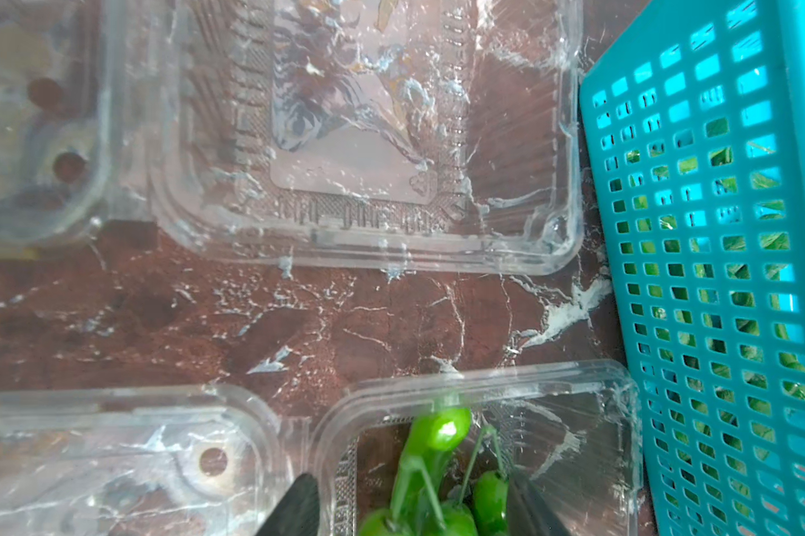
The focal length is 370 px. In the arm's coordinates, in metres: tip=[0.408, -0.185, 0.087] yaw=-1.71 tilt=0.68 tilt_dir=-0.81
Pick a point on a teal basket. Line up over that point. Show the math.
Teal basket: pixel (764, 103)
Spot straight below the gripper: (337, 413)
Error right in the picture ≈ 0.120 m
Error up in the picture ≈ 0.108 m
Picture right, in the arm's axes = (cos(yaw), sin(yaw)) = (cos(-1.71), sin(-1.71)) = (-0.139, -0.990)
Picture up, in the arm's axes = (-sin(yaw), cos(yaw)) = (0.990, -0.139)
Move = error right * picture right + error up * picture up = 0.120 * (-0.139, -0.990) + 0.108 * (0.990, -0.139) = (0.090, -0.134) m
Target = tip + move = (0.408, -0.185) + (0.090, -0.134) = (0.498, -0.319) m
Distance to move = sqrt(0.090^2 + (-0.134)^2) = 0.161 m
Lined up to begin with (within 0.02 m)? 0.161 >= 0.02, so no
